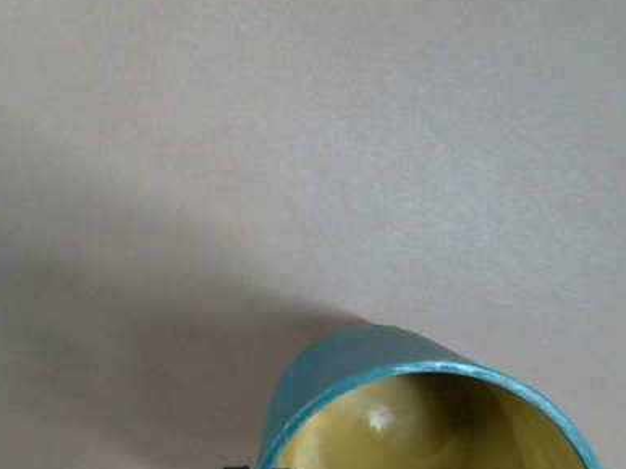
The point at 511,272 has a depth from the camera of 25.7 cm.
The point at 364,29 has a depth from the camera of 24.8 cm.
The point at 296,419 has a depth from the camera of 13.7 cm.
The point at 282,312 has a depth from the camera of 25.0 cm.
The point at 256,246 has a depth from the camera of 24.8 cm.
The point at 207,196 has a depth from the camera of 24.6 cm.
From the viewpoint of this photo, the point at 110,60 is 24.1 cm away.
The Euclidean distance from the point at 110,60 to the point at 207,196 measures 6.3 cm.
